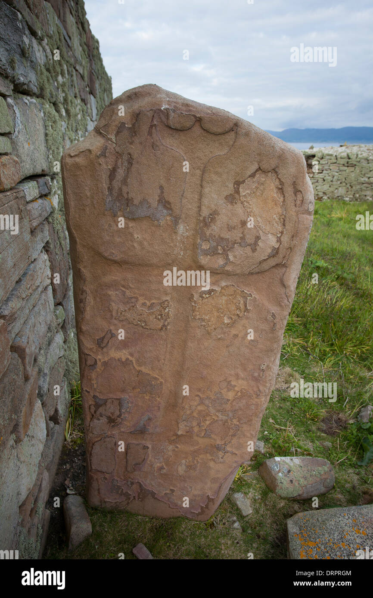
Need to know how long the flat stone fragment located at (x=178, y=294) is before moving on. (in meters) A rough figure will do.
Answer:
1.3 m.
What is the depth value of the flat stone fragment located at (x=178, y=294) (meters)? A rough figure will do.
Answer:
1.5 m.
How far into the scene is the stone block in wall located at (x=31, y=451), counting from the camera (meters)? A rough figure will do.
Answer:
1.6 m.
